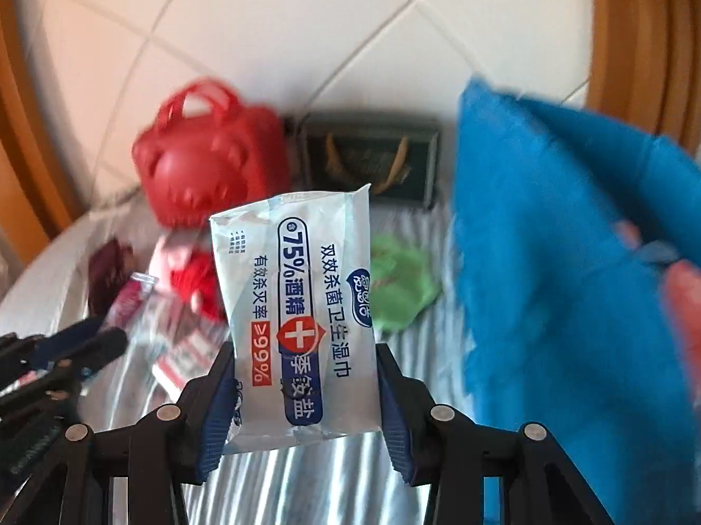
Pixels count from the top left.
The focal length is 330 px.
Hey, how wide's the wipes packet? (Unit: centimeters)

4.9 cm

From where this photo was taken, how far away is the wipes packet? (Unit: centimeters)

12.0 cm

